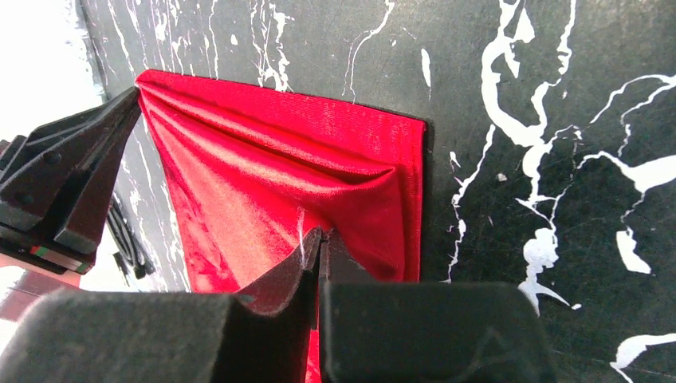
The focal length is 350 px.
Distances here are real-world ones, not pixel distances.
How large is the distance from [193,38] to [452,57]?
0.151 meters

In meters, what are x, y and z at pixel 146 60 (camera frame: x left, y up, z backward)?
(0.136, 0.095, -0.242)

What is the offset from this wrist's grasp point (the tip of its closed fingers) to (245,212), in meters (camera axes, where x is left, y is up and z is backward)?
(0.047, 0.007, -0.054)

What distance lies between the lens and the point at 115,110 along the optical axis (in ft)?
0.784

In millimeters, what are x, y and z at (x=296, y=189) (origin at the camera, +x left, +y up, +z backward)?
(19, 2, -153)

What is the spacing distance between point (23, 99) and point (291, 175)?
591 mm

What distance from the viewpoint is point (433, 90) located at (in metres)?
0.101

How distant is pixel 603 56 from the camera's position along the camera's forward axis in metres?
0.071

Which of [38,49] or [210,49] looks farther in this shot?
[38,49]

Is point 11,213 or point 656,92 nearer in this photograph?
point 656,92

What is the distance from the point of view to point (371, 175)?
0.407ft

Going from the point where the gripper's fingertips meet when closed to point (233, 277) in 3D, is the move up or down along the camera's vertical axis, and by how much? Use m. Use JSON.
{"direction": "down", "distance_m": 0.044}

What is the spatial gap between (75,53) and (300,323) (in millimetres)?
368

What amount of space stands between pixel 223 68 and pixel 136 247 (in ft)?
1.499

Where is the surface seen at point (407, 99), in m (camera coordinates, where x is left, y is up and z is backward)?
(-0.022, 0.030, -0.108)

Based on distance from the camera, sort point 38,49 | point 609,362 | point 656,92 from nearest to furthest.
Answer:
point 656,92, point 609,362, point 38,49

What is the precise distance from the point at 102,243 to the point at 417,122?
0.748m

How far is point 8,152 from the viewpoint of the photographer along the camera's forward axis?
0.717 ft

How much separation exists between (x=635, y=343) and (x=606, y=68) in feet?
0.225

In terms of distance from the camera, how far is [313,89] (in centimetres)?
13.5

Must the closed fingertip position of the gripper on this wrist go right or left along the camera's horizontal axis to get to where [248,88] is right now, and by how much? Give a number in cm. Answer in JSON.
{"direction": "left", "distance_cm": 3.5}

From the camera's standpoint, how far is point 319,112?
0.447ft

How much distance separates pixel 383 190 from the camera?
12.1 cm

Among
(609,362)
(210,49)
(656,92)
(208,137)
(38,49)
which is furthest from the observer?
(38,49)

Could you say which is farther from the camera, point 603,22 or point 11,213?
point 11,213

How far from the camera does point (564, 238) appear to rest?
3.53 inches

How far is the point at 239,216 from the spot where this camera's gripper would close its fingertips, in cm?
8.1
